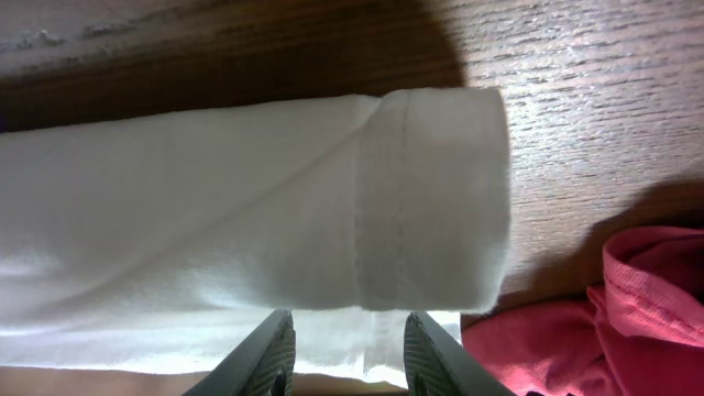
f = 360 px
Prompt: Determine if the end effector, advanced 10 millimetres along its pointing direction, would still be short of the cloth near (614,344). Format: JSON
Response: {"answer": true}

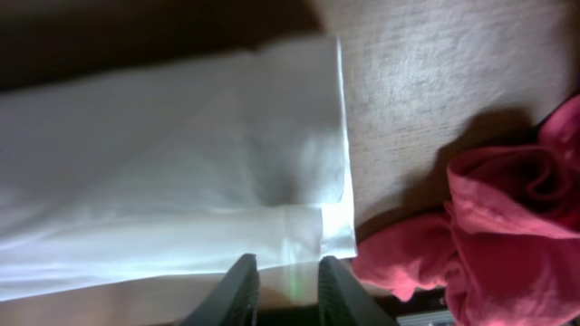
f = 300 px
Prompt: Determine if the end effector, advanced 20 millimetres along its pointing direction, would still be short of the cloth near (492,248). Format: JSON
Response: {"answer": true}

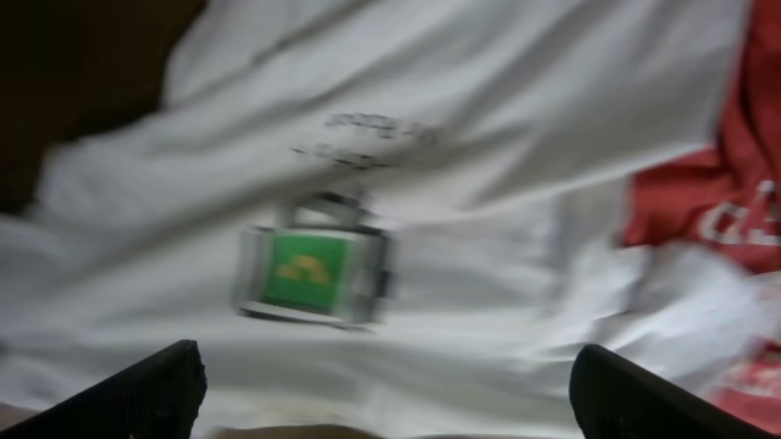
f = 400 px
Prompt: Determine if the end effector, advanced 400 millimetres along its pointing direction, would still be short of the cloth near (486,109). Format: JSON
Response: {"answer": false}

